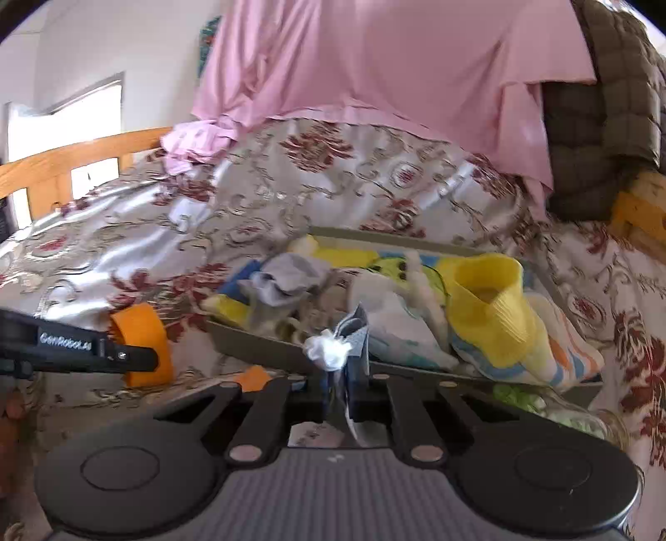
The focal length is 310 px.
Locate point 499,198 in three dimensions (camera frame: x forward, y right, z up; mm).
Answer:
(507, 305, 172)

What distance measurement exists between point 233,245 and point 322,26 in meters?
0.85

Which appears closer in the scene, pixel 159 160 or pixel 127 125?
pixel 159 160

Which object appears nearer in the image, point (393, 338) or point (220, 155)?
point (393, 338)

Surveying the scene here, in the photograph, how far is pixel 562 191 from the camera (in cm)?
52.0

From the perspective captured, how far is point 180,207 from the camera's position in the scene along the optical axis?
0.41m

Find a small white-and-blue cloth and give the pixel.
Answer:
(334,349)

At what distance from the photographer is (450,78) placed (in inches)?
28.77

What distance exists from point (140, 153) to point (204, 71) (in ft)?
1.67

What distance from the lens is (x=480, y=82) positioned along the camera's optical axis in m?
0.71

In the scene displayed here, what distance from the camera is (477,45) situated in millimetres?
659

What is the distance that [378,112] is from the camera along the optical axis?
0.65 metres

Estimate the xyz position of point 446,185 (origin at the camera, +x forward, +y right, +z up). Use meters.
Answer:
(0.491, 0.188, 0.181)

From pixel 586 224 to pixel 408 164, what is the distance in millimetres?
395

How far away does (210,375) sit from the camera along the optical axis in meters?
0.24

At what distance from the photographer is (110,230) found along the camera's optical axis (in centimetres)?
31.9

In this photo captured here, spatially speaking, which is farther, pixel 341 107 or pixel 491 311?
pixel 341 107

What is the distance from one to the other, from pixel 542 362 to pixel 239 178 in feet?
1.75
